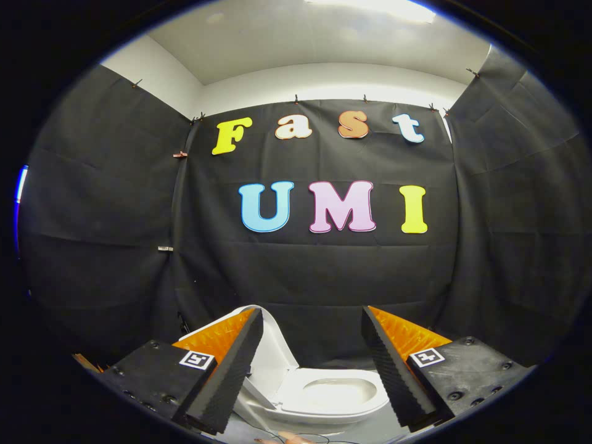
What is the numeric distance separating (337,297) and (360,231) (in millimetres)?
406

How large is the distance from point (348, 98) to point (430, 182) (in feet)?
3.543

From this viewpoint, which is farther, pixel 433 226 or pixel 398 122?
pixel 398 122

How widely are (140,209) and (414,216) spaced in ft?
5.252

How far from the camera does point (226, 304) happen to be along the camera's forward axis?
104.3 centimetres

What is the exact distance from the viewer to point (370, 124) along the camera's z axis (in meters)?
1.253

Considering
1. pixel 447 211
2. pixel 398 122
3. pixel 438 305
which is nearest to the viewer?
pixel 438 305

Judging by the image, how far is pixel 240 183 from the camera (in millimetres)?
1210

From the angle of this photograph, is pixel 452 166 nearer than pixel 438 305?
No

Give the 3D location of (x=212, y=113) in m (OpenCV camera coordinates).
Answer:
(-0.838, -1.210, 1.584)

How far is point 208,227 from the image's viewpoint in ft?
3.694

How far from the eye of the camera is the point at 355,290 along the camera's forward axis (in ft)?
3.042

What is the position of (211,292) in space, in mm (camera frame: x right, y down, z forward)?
(-518, 476, 1071)

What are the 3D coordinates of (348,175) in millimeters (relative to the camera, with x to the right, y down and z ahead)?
(302, -317, 1133)

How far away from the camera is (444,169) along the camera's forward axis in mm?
1043

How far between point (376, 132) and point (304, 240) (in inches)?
39.90

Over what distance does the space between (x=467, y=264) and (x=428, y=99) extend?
1769 mm

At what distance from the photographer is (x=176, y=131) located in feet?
4.287

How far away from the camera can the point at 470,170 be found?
0.878 meters

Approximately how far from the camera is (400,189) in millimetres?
1050

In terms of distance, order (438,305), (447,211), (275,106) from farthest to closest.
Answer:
(275,106) > (447,211) > (438,305)

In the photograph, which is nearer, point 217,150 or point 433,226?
point 433,226

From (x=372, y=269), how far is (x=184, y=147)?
5.654 ft
